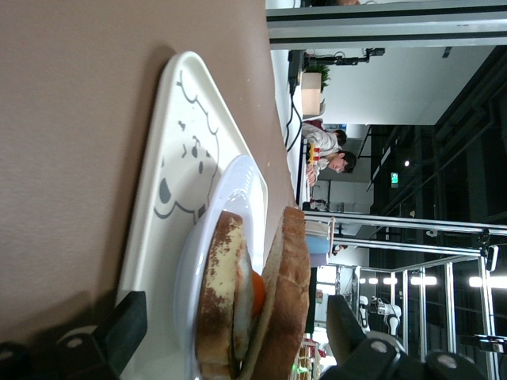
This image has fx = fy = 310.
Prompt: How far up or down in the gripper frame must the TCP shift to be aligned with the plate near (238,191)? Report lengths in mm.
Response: That's 53 mm up, gripper frame.

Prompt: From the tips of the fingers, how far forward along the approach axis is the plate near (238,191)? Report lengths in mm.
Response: The plate near (238,191) is 125 mm ahead.

